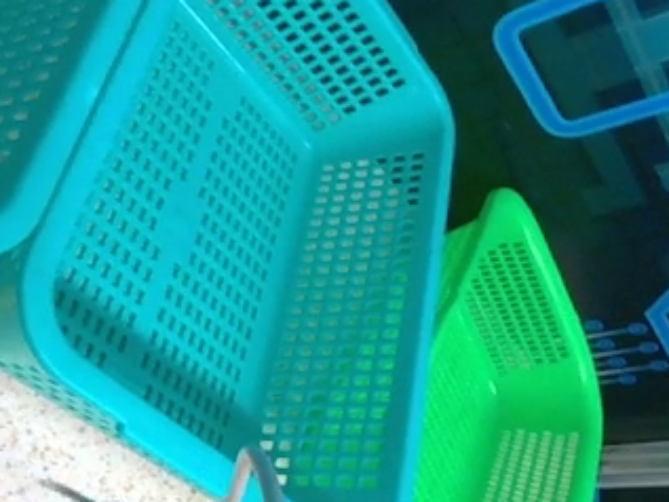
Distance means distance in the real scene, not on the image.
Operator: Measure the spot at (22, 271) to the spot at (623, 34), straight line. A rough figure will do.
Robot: Around 0.47 m, point to point.
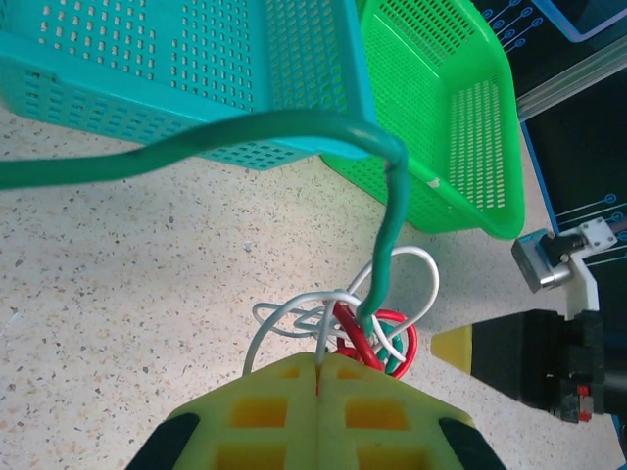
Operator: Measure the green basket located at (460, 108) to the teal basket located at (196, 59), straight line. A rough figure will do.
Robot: Around 0.40 m, point to point.
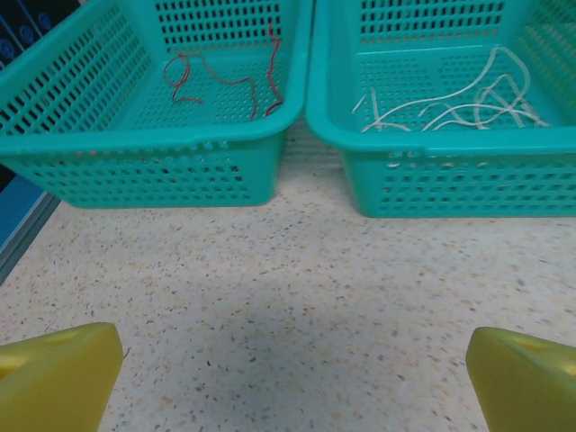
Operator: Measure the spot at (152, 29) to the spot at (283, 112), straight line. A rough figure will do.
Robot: Around 0.37 m, point to point.
